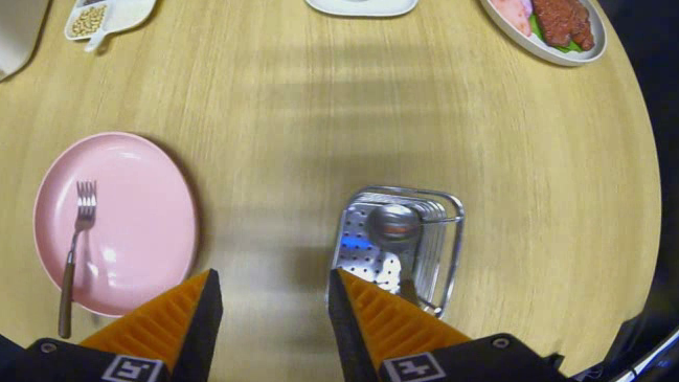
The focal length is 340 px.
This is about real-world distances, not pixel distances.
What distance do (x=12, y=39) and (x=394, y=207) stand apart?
532 mm

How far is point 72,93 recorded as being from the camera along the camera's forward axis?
315 mm

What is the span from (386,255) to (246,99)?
0.216 metres

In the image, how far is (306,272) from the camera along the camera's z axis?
0.298 meters

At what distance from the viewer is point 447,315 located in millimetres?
293

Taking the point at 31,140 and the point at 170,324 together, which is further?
the point at 31,140

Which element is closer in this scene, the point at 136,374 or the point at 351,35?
the point at 136,374

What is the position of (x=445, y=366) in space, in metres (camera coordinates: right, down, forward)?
(0.031, 0.055, 0.078)

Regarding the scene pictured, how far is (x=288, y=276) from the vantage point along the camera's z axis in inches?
11.68

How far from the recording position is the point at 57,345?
0.064 meters

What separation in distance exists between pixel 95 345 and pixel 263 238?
223 millimetres

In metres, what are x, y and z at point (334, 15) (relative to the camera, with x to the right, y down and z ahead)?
(0.002, -0.222, 0.335)

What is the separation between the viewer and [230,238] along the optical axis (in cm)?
30.1

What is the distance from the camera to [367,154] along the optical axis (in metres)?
0.316

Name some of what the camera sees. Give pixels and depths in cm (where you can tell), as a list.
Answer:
- fork (74, 252): 26.4 cm
- spoon (394, 224): 28.1 cm
- wire cutlery holder (435, 241)
- pink plate (136, 208): 29.4 cm

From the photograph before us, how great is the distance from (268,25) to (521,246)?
1.243 ft

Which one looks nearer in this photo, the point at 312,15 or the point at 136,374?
the point at 136,374

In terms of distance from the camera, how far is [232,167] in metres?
0.311
